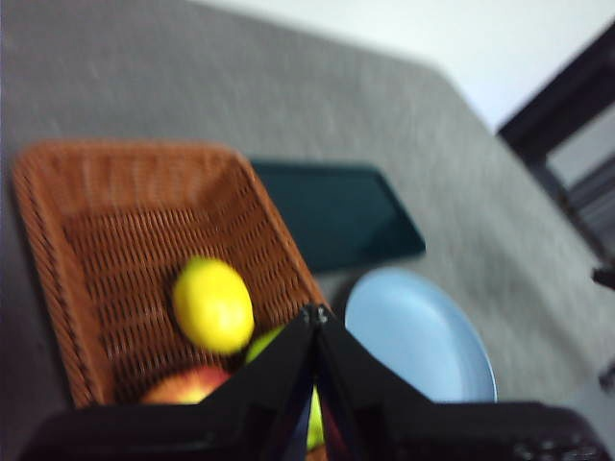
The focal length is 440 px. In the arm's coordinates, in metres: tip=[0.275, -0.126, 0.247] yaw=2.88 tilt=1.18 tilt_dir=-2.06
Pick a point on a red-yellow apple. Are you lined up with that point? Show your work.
Red-yellow apple: at (190, 386)
Spot straight below the gripper: below the picture
Gap right in the picture ≈ 0.001 m
Gap up in the picture ≈ 0.039 m
Picture right, in the arm's axes = (cos(yaw), sin(yaw)) = (cos(2.88), sin(2.88)) = (-0.966, 0.259)
Picture up, in the arm's axes = (-sin(yaw), cos(yaw)) = (-0.259, -0.966)
Move = gap right × picture right + gap up × picture up = 0.001 × (-0.966, 0.259) + 0.039 × (-0.259, -0.966) = (-0.011, -0.037) m
Goal = tip + move = (0.275, -0.126) + (-0.011, -0.037) = (0.264, -0.163) m
Length of the move = √((-0.011)² + (-0.037)²) = 0.039 m
Lined up (within 0.02 m)? 0.039 ≥ 0.02, so no
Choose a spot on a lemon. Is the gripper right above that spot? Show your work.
Lemon: at (212, 303)
Spot straight below the gripper: below the picture
Gap right in the picture ≈ 0.007 m
Gap up in the picture ≈ 0.105 m
Picture right, in the arm's axes = (cos(yaw), sin(yaw)) = (cos(2.88), sin(2.88)) = (-0.966, 0.259)
Picture up, in the arm's axes = (-sin(yaw), cos(yaw)) = (-0.259, -0.966)
Move = gap right × picture right + gap up × picture up = 0.007 × (-0.966, 0.259) + 0.105 × (-0.259, -0.966) = (-0.034, -0.100) m
Goal = tip + move = (0.275, -0.126) + (-0.034, -0.100) = (0.241, -0.226) m
Length of the move = √((-0.034)² + (-0.100)²) = 0.106 m
Lined up (within 0.02 m)? 0.106 ≥ 0.02, so no
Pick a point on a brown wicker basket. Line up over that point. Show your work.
Brown wicker basket: at (116, 213)
Spot straight below the gripper: below the picture
Gap right in the picture ≈ -0.079 m
Gap up in the picture ≈ 0.197 m
Picture right, in the arm's axes = (cos(yaw), sin(yaw)) = (cos(2.88), sin(2.88)) = (-0.966, 0.259)
Picture up, in the arm's axes = (-sin(yaw), cos(yaw)) = (-0.259, -0.966)
Move = gap right × picture right + gap up × picture up = -0.079 × (-0.966, 0.259) + 0.197 × (-0.259, -0.966) = (0.025, -0.211) m
Goal = tip + move = (0.275, -0.126) + (0.025, -0.211) = (0.300, -0.337) m
Length of the move = √(0.025² + (-0.211)²) = 0.212 m
Lined up to begin with (within 0.02 m)? 0.212 ≥ 0.02, so no
